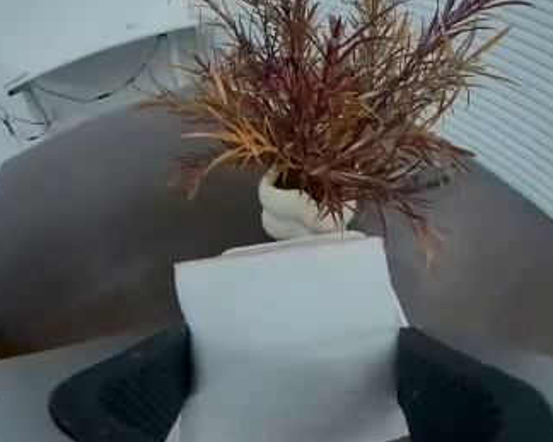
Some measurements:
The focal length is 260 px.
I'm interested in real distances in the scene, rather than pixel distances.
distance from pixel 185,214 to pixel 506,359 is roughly 39cm
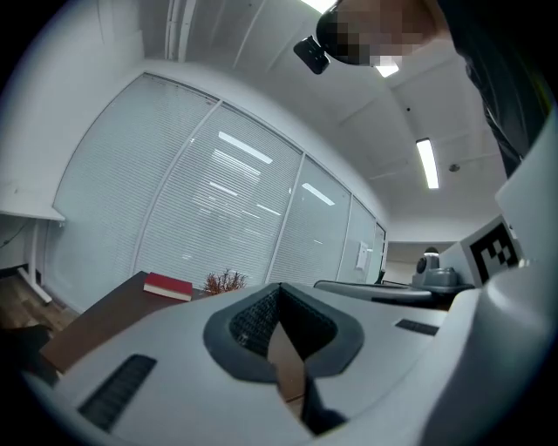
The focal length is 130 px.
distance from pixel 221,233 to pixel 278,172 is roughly 77cm
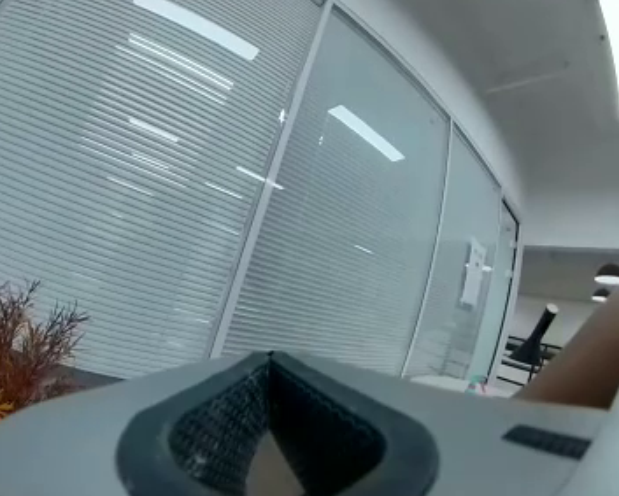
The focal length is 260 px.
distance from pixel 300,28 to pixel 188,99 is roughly 58cm
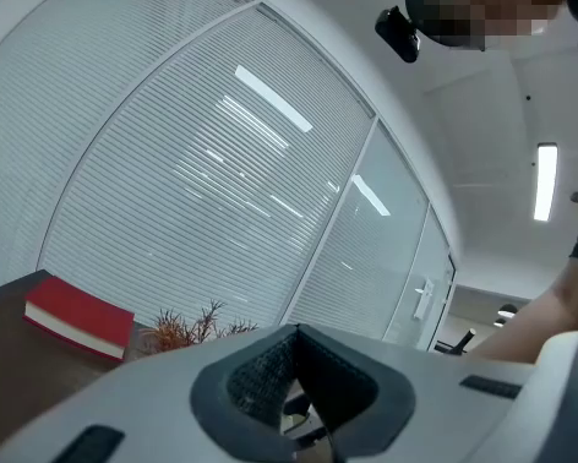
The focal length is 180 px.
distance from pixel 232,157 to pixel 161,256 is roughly 46cm
